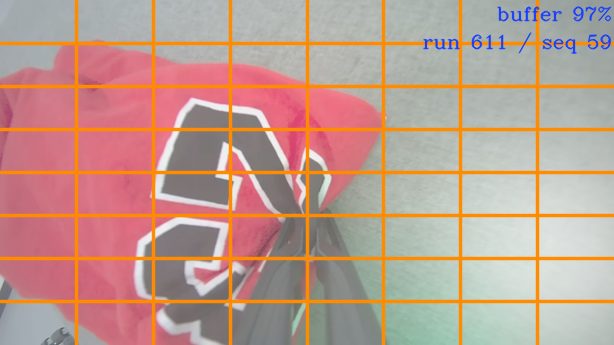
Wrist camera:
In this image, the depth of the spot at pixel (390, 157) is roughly 0.097 meters.
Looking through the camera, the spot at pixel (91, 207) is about 0.091 meters away.
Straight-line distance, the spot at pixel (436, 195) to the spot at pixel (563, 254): 0.044 meters.
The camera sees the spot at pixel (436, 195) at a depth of 0.090 meters.
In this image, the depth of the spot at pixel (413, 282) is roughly 0.087 meters.
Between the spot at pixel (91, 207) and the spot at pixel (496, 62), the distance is 0.171 meters.
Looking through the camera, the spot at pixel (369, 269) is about 0.092 meters away.
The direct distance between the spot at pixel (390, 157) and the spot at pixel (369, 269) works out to 0.045 meters.
